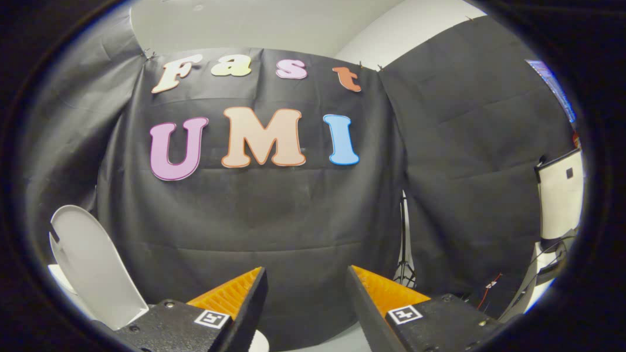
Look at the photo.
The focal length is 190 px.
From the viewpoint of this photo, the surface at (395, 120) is 107.4 cm away.
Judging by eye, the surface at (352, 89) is 102.6 cm from the camera.
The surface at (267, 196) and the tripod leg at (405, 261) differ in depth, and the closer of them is the surface at (267, 196).
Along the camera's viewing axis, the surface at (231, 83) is 74.0 cm out.
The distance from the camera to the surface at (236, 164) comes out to 65.1 cm.
